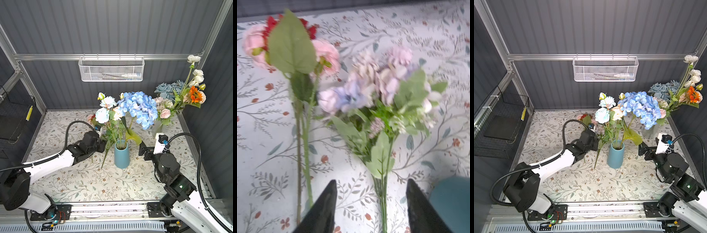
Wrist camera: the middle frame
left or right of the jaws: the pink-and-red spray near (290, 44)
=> To center on the pink-and-red spray near (290, 44), the arm must translate left.
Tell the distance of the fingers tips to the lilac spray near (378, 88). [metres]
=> The distance from the fingertips to the lilac spray near (378, 88) is 0.118 m.
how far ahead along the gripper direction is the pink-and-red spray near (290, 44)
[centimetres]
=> Measured along the approach axis, the fingertips are short of the pink-and-red spray near (290, 44) by 18.9 cm.
